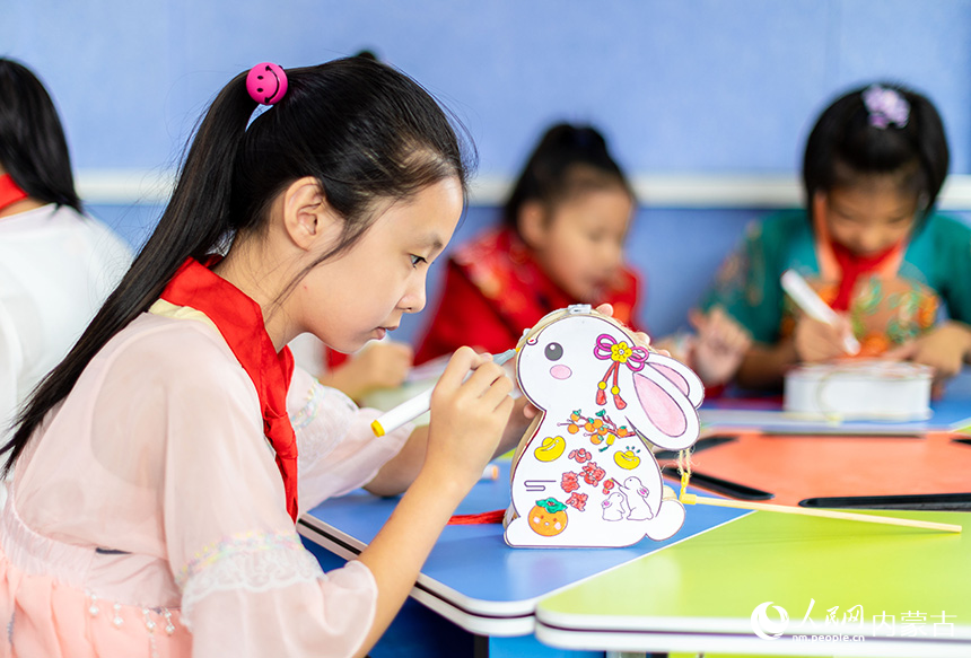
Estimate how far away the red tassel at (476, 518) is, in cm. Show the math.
Edges: (449, 519), (504, 516)
Actual size ≈ 5.2 cm
Apparent size = √((504 − 449)² + (519 − 516)²) = 55 px
Focal length ≈ 820 px
Depth = focal length × actual size / apparent size = 820 × 5.2 / 55 = 77.5 cm
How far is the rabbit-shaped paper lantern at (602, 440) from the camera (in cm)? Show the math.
Edges: (581, 305), (581, 547)
Actual size ≈ 20.9 cm
Apparent size = 547 − 305 = 242 px
Depth = focal length × actual size / apparent size = 820 × 20.9 / 242 = 70.8 cm
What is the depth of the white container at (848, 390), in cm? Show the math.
Edges: (784, 389), (930, 391)
Actual size ≈ 23.0 cm
Apparent size = √((930 − 784)² + (391 − 389)²) = 146 px
Depth = focal length × actual size / apparent size = 820 × 23.0 / 146 = 129.2 cm
